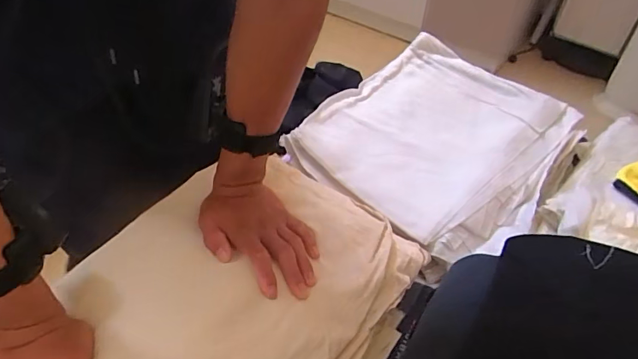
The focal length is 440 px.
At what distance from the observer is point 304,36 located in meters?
0.39

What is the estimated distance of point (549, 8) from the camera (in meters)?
1.98

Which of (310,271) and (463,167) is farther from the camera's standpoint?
(463,167)

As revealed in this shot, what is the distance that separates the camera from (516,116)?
2.277 feet

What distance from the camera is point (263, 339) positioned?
1.252 ft

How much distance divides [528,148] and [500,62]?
1.64 metres

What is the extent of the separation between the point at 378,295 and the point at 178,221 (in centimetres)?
23.7

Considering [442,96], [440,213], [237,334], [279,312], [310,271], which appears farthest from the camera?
[442,96]

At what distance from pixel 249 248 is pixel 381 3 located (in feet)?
5.57

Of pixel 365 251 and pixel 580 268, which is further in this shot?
pixel 365 251

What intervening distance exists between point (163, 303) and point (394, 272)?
23.6 centimetres

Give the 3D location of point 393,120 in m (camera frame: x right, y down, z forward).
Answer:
(0.119, -0.093, 0.694)

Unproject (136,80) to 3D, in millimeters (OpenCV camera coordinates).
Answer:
(-221, -120, 549)

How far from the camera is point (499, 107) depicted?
71.4 cm

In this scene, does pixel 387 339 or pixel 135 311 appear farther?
pixel 387 339

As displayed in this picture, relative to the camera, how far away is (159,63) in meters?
0.55

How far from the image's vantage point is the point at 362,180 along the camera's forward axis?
0.60 m

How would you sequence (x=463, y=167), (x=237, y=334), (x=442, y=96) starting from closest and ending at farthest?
(x=237, y=334)
(x=463, y=167)
(x=442, y=96)

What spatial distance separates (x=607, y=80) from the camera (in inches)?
68.79

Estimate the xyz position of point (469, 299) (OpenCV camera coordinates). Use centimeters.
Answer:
(11.8, 9.4, 33.4)

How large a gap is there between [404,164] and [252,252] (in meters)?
0.28

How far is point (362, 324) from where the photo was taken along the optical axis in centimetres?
43.2
